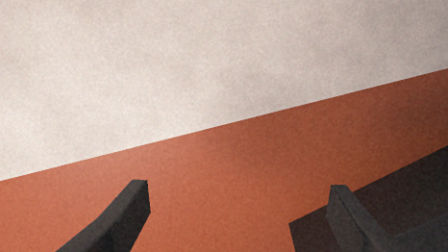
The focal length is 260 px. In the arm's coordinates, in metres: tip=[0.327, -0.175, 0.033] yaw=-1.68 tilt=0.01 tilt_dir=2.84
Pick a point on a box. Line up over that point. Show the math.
Box: at (433, 223)
Going straight down, the gripper lands at: (240, 148)
Error right in the image ≈ 0.108 m
Error up in the image ≈ -0.020 m
Image right, in the arm's axes = (cos(yaw), sin(yaw)) = (cos(-1.68), sin(-1.68)) = (-0.109, -0.994)
Image up, in the arm's axes = (-sin(yaw), cos(yaw)) = (0.994, -0.109)
Move = error right × image right + error up × image up = 0.108 × (-0.109, -0.994) + (-0.020) × (0.994, -0.109) = (-0.032, -0.105) m
Goal = tip + move = (0.327, -0.175) + (-0.032, -0.105) = (0.295, -0.280) m
Distance to move = √((-0.032)² + (-0.105)²) = 0.110 m
Lined up to begin with (within 0.02 m)? 0.110 ≥ 0.02, so no
